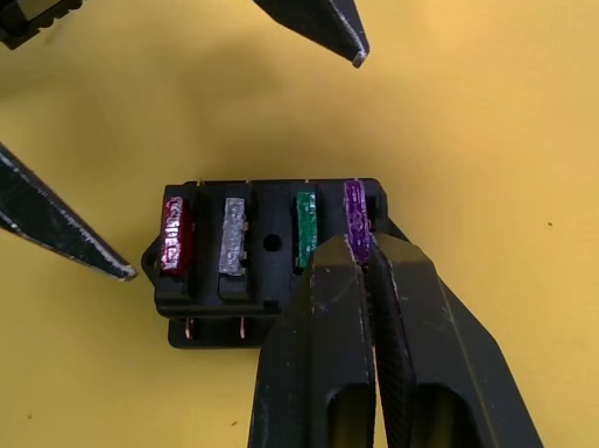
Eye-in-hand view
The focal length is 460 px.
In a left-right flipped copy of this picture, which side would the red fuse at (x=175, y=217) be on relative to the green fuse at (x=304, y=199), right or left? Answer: right
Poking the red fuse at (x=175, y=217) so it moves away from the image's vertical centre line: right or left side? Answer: right
